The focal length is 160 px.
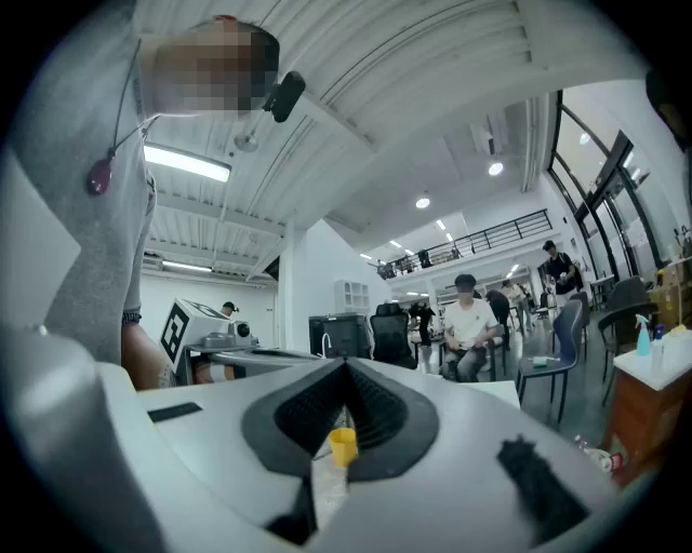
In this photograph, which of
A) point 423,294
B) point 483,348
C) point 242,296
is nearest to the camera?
point 483,348

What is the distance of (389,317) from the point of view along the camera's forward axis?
84.70 inches

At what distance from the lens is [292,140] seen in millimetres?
1254

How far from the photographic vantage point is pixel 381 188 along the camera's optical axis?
5748 millimetres

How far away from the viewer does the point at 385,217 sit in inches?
301.34

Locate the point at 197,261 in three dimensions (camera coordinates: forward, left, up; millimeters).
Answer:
(3176, 3771, 392)

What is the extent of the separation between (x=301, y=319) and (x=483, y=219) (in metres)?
7.390

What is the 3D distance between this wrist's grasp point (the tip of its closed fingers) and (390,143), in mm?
1712

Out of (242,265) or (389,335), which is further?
(242,265)

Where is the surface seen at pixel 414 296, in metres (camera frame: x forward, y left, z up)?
(8.067, -3.401, -0.979)

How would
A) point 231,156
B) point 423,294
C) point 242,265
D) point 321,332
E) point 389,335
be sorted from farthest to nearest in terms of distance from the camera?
point 423,294 > point 242,265 > point 321,332 > point 389,335 > point 231,156

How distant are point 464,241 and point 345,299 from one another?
5560 millimetres

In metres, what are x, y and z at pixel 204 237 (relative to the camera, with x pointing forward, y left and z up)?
(2.504, 2.797, 0.789)

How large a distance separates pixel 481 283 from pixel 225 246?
8171mm

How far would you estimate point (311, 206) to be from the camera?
77.71 inches

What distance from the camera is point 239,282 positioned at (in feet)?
13.973

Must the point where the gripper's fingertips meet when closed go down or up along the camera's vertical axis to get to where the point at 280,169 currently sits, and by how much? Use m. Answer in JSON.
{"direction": "up", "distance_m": 1.277}

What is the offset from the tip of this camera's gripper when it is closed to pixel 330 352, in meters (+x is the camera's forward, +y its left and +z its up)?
(1.983, 0.247, -0.969)

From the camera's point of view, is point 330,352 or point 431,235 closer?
point 330,352

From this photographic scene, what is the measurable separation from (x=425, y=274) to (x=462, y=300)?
5.498 metres

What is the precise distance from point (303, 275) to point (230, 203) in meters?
1.503

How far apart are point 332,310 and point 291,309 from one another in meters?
1.614

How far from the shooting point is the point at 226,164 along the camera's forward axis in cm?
109.3

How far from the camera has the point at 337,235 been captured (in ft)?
14.228

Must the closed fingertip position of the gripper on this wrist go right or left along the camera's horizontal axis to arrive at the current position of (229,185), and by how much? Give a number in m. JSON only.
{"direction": "left", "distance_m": 1.284}

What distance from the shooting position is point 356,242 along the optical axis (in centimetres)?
893.9

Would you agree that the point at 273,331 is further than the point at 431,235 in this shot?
No
